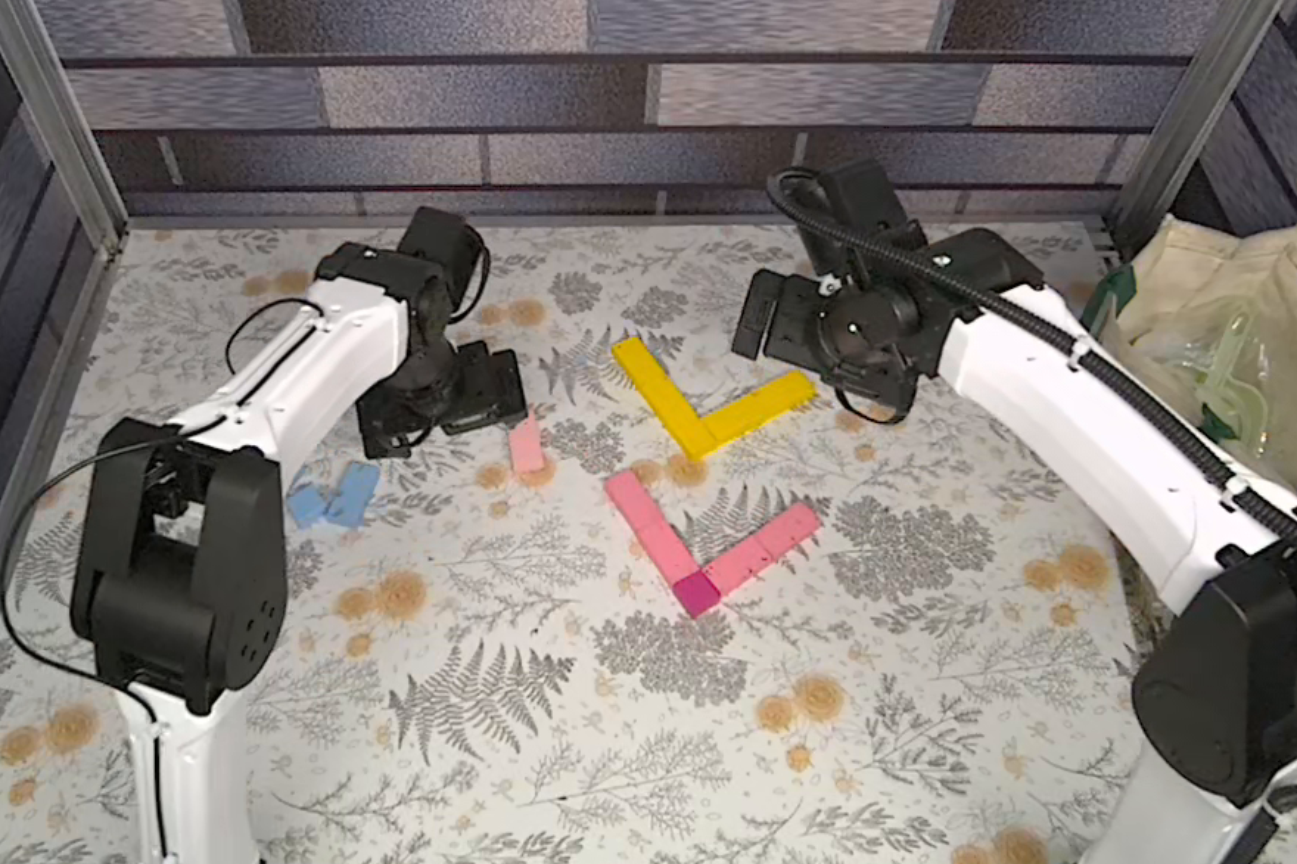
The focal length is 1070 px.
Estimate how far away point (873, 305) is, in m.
0.62
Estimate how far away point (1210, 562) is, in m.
0.48
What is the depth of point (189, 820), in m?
0.60
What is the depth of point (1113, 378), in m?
0.55
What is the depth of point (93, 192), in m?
1.21
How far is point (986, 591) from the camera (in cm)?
95.1
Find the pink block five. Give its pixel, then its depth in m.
(625, 490), 1.015 m
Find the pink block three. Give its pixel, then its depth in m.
(671, 552), 0.968 m
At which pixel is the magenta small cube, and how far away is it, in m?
(697, 591), 0.943 m
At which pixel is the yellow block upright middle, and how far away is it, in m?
(691, 432), 1.053 m
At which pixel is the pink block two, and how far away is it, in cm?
(730, 568), 95.2 cm
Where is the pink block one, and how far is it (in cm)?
(802, 518), 98.8 cm
